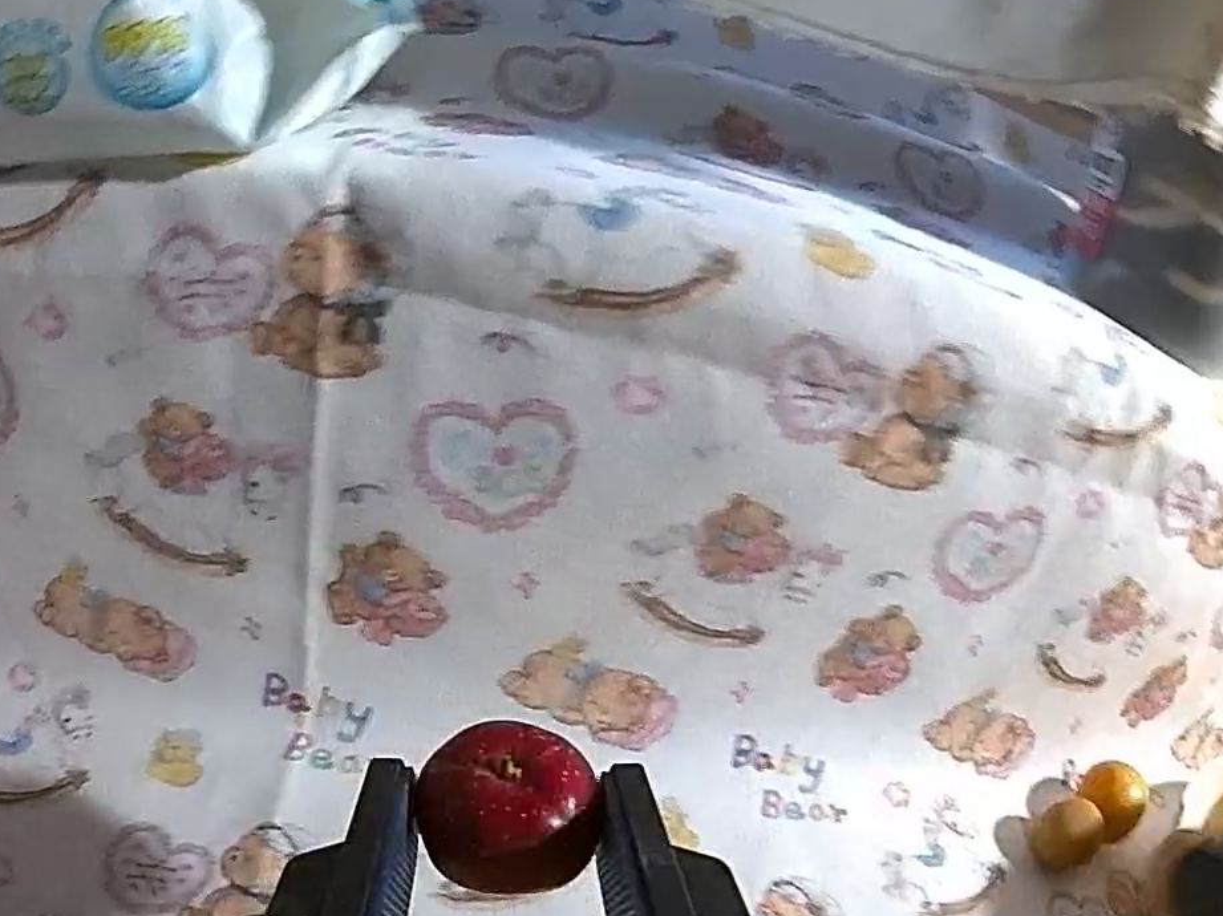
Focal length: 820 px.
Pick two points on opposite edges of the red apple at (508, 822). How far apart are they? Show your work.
Actual size: about 2.7 cm
Edges: (508, 720), (508, 895)
Size in the image = 895 - 720 = 175 px
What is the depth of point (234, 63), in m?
0.12
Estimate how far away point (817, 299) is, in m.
0.15
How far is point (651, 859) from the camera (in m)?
0.10
